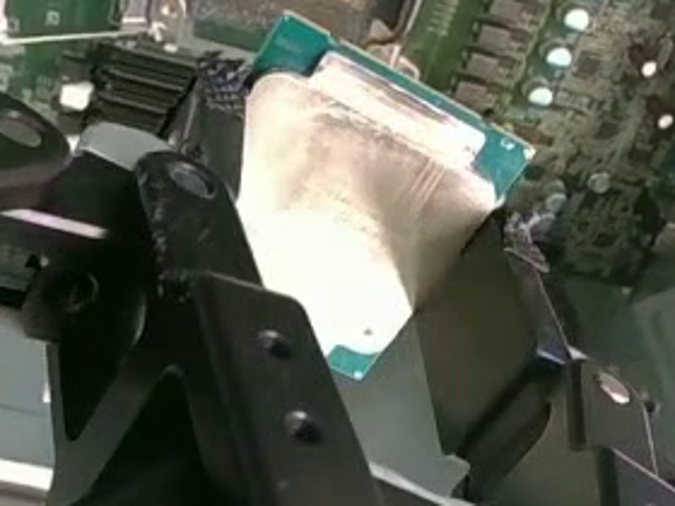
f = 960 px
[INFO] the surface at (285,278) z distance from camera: 6 inches
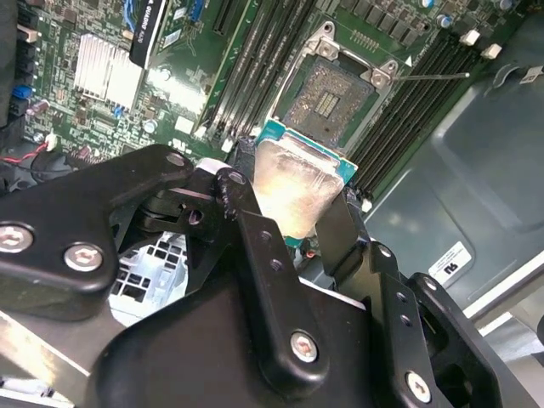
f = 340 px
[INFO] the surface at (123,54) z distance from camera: 9 inches
